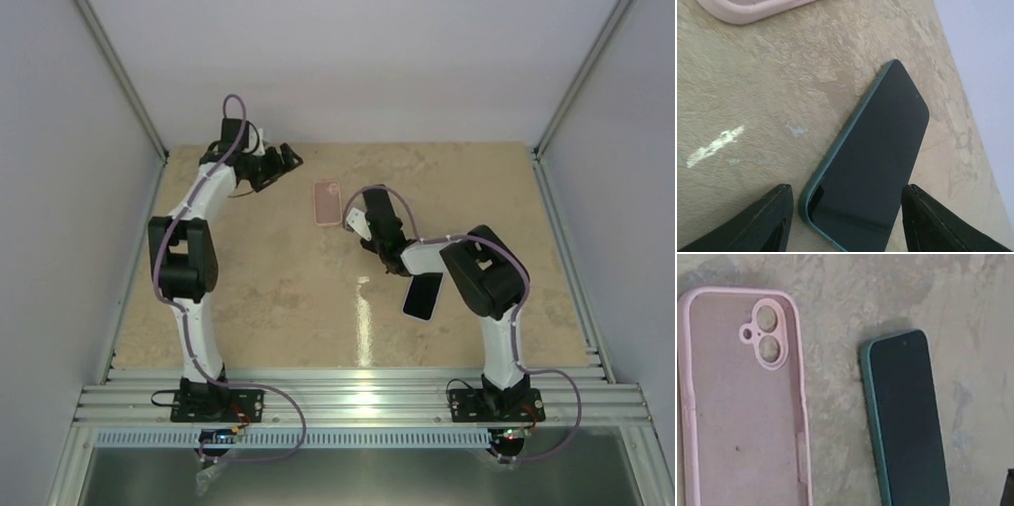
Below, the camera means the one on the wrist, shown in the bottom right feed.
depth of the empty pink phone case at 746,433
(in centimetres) 26.6 cm.
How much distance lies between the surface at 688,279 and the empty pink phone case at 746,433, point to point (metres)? 0.090 m.
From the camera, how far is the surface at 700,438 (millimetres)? 244 mm.
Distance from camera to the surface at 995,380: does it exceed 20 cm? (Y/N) Y.
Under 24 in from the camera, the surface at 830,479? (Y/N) Y.
